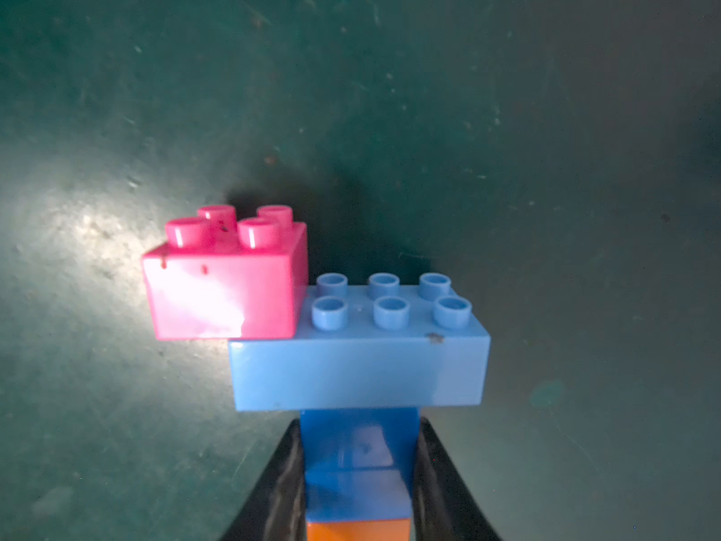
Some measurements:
### What's the camera depth reading for the spot at pixel x=162, y=406 (m)?
around 0.114 meters

### Of the spot at pixel x=182, y=482 and the spot at pixel x=546, y=43, which sits deeper in the scene?
the spot at pixel x=182, y=482

### Length of the straight line joining the spot at pixel x=546, y=43 and the spot at pixel x=26, y=439 (m)?
around 0.222 meters

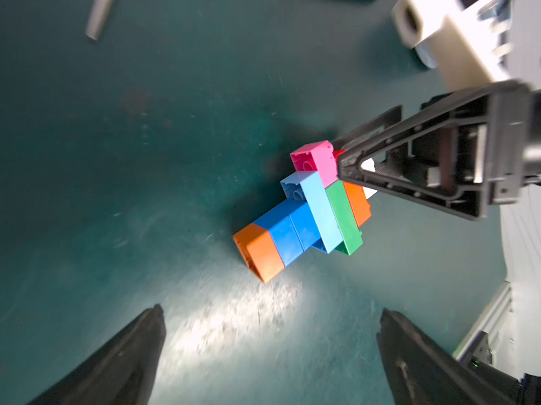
### What's the camera depth reading for the spot at pixel x=158, y=172 (m)?
around 0.152 meters

### Of the spot at pixel x=68, y=232 and the spot at pixel x=295, y=255, which sits deeper in the scene?
the spot at pixel x=295, y=255

### Length of the straight line joining the spot at pixel x=182, y=255 and the spot at pixel x=68, y=232 (m)?
around 0.064 meters

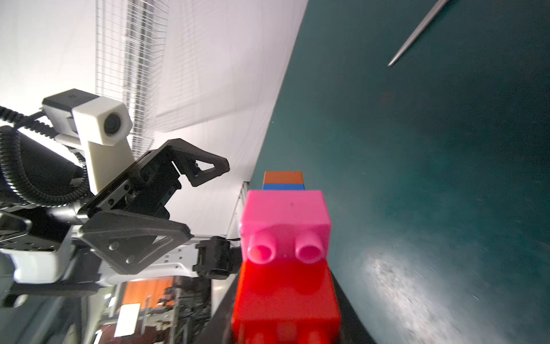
### What's the camera depth reading for the spot at pixel x=347, y=19 (m)?
around 0.380 meters

### Of the spot at pixel x=282, y=13 and the spot at pixel x=434, y=233, which sits deeper in the scene?
the spot at pixel x=282, y=13

### Length of the straight line joining the spot at pixel x=273, y=25 and the spot at pixel x=282, y=13 (m)?
around 0.040 meters

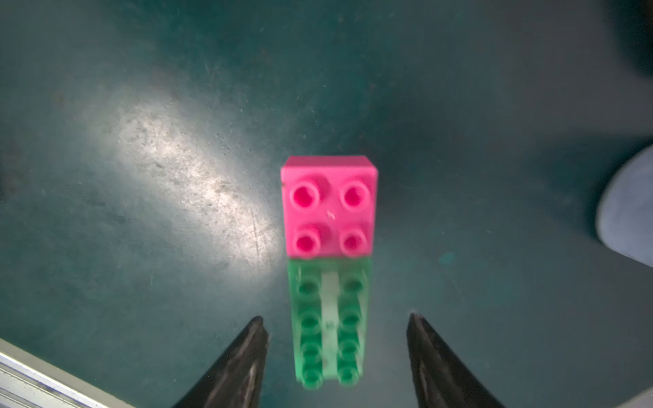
### What's the camera depth reading for the spot at pixel x=118, y=228 (m)?
around 0.179 meters

### Of the spot at pixel x=427, y=239 and the spot at pixel x=129, y=75, which sits deeper in the scene?
the spot at pixel x=427, y=239

### Length of the straight line joining the spot at pixel x=118, y=228 and the spot at pixel x=427, y=239 (m)?
around 0.255 meters

